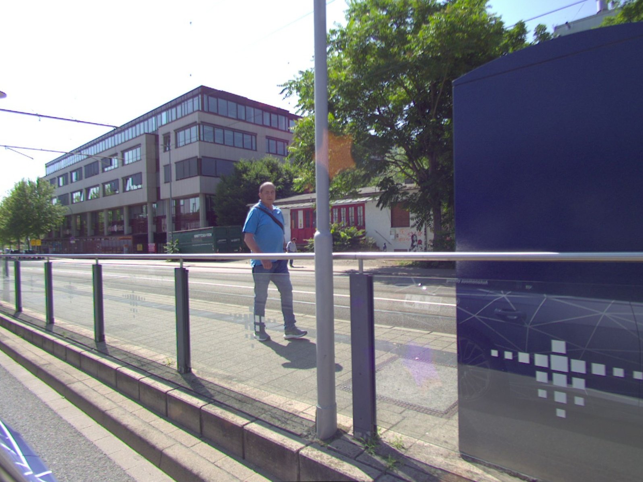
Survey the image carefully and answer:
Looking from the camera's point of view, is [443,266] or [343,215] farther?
[343,215]

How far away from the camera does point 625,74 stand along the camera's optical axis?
1533 mm

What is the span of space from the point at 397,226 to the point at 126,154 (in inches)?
1718

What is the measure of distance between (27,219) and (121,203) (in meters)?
17.4

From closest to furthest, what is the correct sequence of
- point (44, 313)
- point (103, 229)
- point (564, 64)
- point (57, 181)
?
1. point (564, 64)
2. point (44, 313)
3. point (103, 229)
4. point (57, 181)

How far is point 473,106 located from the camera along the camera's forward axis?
192 centimetres

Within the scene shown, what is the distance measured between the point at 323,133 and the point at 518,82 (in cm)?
101

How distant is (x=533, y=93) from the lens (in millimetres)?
1761

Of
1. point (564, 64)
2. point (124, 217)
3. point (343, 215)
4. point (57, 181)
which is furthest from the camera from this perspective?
point (57, 181)

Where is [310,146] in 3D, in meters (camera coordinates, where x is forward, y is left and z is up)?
(2.19, 0.06, 0.50)

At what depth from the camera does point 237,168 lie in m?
37.9

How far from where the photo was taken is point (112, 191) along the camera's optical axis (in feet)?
190

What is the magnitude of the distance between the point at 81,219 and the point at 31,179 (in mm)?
9585

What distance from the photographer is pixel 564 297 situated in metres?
7.68

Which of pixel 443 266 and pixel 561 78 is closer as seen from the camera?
pixel 561 78

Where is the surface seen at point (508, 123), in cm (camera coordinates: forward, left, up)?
(183, -87, 53)

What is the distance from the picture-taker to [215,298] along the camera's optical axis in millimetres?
9456

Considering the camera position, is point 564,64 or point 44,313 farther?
point 44,313

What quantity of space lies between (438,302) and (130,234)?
56.7 m

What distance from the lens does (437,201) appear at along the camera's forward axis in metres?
17.8

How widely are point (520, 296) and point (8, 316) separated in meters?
9.71

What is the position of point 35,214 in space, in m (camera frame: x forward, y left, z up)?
(59.98, 42.08, 3.84)

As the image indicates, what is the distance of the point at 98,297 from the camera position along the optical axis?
29.8 ft
